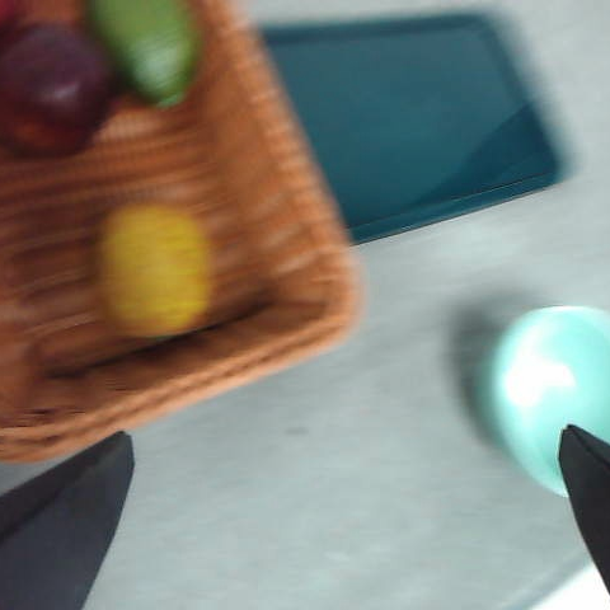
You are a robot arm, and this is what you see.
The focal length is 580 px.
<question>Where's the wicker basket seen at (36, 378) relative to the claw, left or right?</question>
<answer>left</answer>
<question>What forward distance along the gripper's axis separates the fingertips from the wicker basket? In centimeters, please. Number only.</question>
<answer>14.9</answer>
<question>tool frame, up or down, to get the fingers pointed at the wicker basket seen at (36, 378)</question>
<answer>down</answer>
